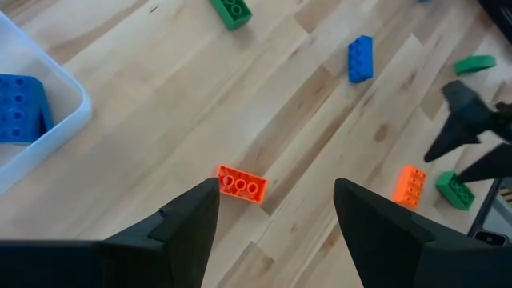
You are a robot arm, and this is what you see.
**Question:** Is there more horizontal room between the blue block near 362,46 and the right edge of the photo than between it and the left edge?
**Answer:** No

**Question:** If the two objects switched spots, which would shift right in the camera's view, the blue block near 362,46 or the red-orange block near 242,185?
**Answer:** The red-orange block

